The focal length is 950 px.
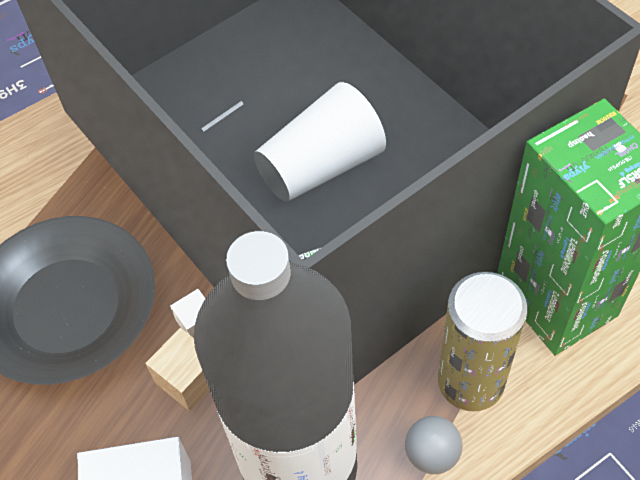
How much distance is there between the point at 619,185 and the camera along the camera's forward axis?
0.61 meters

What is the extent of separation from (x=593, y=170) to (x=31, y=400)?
47.0 centimetres

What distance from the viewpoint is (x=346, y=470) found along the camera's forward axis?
660 millimetres

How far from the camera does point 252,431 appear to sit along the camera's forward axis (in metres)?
0.55

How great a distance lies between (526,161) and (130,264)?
35.3 cm

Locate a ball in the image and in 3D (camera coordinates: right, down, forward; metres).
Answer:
(433, 445), at (0.082, 0.149, 0.684)

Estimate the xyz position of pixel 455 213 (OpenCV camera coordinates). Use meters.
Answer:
(0.093, -0.018, 0.650)

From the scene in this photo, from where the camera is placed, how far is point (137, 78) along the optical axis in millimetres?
935

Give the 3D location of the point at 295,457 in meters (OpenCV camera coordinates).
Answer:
(-0.015, 0.133, 0.579)

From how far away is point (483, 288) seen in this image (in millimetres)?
645

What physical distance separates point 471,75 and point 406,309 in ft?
0.83

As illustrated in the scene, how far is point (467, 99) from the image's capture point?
0.88 meters

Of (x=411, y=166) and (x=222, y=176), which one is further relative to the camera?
(x=411, y=166)

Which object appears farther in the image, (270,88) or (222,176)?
(270,88)

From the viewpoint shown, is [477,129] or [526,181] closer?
[526,181]

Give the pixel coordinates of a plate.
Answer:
(70,298)

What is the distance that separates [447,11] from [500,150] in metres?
0.24

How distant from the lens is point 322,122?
807mm

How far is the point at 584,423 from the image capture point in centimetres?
73.2
